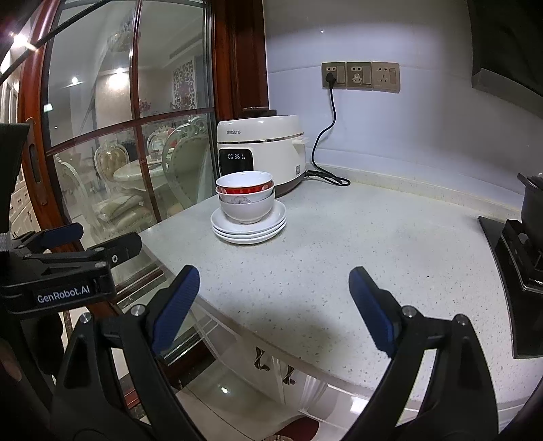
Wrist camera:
Compared with pixel (269, 76), is pixel (229, 242) farther from the camera?
Nope
Distance of pixel (341, 304) from camera < 37 cm?
Yep
Of pixel (208, 249) and pixel (217, 281), which has the smaller depth?
Pixel (217, 281)
how far apart pixel (435, 99) and pixel (279, 242)
(Unit: centimeters) No need to be exact.
Approx. 57 cm
What depth would a depth sensor at the camera report for pixel (279, 242)? (Unit: centimeters) No need to be exact.
Approx. 36 cm
How far back from the lens is pixel (435, 99)? (Unit: centimeters) No need to be exact.
Approx. 38 cm
